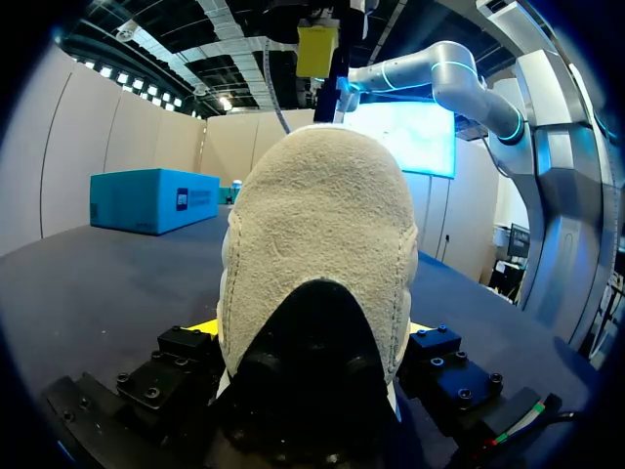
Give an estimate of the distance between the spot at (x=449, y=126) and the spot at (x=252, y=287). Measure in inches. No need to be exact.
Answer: 72 inches
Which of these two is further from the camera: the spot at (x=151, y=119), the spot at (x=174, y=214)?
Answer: the spot at (x=151, y=119)
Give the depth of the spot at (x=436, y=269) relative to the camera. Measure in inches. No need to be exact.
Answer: 14 inches
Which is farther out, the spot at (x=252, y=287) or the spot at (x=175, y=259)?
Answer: the spot at (x=175, y=259)
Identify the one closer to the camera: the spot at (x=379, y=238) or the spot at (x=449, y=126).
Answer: the spot at (x=379, y=238)
